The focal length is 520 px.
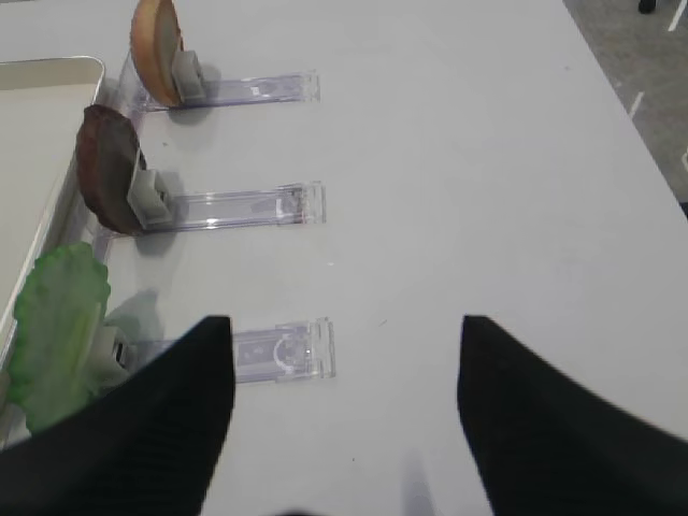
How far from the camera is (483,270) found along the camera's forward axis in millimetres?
377

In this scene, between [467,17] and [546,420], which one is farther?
[467,17]

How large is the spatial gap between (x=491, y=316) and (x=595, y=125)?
0.715 ft

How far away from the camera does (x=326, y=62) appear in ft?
1.739

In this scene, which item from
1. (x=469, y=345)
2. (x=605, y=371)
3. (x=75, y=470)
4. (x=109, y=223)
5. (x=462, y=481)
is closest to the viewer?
(x=75, y=470)

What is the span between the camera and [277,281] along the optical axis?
0.378 m

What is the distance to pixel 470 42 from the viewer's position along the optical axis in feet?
1.771

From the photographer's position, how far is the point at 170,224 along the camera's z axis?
16.18 inches

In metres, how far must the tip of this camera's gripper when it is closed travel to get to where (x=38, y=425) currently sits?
0.205

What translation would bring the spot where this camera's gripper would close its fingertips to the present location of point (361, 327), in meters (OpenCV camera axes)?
(0.010, 0.033, 0.231)

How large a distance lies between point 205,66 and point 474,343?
0.503 metres

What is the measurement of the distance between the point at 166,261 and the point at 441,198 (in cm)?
21.7

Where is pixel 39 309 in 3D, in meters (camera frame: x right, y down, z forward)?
(-0.150, 0.033, 0.258)

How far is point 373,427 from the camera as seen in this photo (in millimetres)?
315

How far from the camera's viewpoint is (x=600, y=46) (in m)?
1.805

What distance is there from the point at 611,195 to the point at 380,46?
0.890 feet

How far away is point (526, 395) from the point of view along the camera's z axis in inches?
3.30

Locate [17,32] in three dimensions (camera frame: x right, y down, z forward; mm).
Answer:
(-373, -236, 598)

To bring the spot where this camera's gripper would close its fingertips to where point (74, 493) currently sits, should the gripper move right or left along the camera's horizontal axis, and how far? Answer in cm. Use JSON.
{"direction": "left", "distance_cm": 2.8}

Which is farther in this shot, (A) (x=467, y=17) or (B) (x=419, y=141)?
(A) (x=467, y=17)

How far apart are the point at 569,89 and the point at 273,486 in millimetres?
418

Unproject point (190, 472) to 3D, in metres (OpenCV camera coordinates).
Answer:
(-0.028, 0.041, 0.094)

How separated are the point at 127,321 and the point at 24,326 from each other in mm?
119

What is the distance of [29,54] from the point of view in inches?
22.48

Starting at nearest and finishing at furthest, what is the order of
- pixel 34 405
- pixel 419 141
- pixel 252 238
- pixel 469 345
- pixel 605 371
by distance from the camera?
pixel 469 345
pixel 34 405
pixel 605 371
pixel 252 238
pixel 419 141

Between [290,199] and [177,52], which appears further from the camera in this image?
[177,52]

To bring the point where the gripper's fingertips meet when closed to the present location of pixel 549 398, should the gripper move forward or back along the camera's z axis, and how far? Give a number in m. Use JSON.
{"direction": "back", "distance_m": 0.041}
